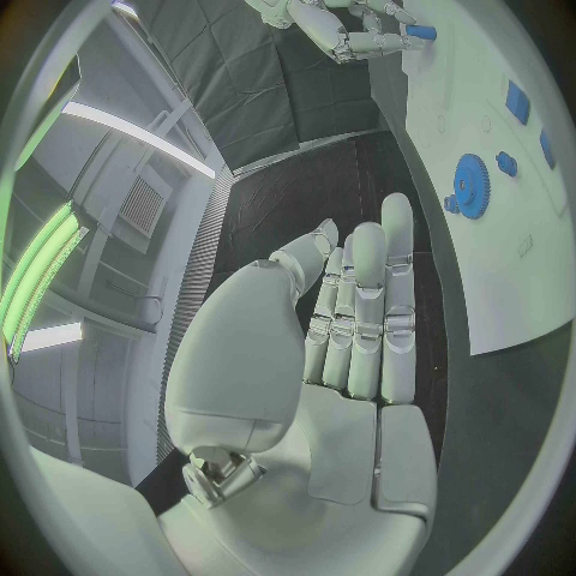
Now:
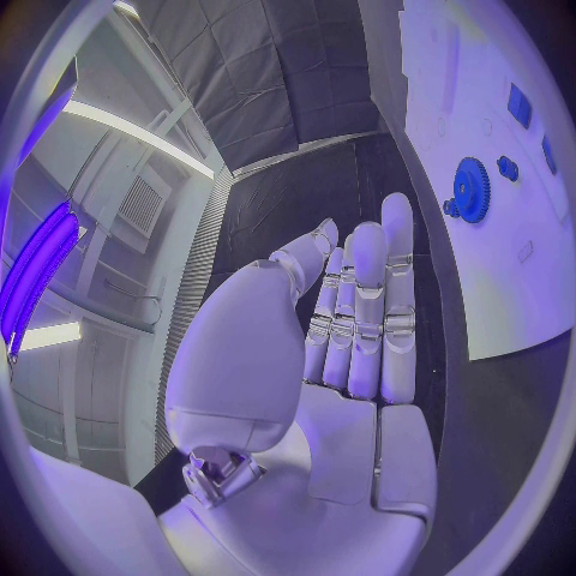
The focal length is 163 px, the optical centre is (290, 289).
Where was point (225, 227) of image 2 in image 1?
[226, 226]
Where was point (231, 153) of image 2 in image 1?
[231, 152]
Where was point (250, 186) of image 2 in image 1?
[251, 185]
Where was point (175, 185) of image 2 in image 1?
[176, 185]
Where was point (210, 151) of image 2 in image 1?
[210, 151]
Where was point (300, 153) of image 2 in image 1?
[301, 151]
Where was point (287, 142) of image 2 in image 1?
[287, 141]
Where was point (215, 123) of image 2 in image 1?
[215, 122]
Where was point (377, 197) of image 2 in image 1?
[378, 195]
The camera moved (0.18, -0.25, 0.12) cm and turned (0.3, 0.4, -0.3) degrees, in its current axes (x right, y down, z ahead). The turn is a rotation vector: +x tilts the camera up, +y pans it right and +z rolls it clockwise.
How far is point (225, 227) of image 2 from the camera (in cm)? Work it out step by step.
In image 1: (226, 226)
Lens distortion: too large to triangulate
Depth ≈ 120.1 cm
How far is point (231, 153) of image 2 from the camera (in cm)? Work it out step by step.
In image 1: (231, 152)
Lens distortion: too large to triangulate
Depth ≈ 115.1 cm
